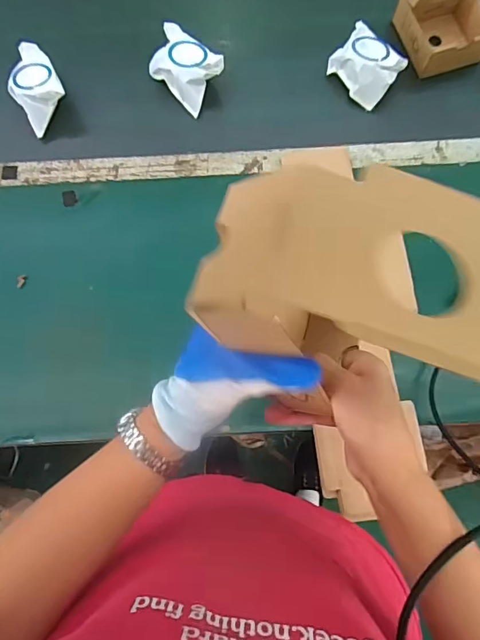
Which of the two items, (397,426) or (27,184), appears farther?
(27,184)

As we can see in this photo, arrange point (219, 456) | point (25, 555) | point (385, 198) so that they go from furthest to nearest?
point (219, 456), point (25, 555), point (385, 198)

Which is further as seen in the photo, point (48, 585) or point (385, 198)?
point (48, 585)

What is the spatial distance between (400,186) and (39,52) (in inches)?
23.87

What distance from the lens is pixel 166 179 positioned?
615 millimetres

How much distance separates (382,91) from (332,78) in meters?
0.081

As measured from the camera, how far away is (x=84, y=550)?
0.317 metres

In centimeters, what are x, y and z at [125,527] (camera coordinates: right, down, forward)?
(-8.9, 16.1, 33.9)

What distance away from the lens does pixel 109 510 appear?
332 mm

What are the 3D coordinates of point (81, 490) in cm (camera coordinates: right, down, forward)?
(-11.6, 12.5, 32.1)

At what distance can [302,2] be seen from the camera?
685 mm

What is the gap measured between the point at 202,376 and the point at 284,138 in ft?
1.499

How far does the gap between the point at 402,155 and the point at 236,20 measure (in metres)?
0.335

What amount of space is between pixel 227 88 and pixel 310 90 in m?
0.121

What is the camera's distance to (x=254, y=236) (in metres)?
0.245

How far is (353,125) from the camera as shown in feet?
2.100

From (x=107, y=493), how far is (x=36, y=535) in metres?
0.053

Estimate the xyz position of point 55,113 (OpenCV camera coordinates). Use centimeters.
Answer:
(-27.4, -30.6, 65.0)

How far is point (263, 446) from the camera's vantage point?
1.254 meters

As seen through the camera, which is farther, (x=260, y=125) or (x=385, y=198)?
(x=260, y=125)

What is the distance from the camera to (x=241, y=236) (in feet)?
0.826

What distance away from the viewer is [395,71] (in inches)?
23.88

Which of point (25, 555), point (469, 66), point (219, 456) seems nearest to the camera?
point (25, 555)
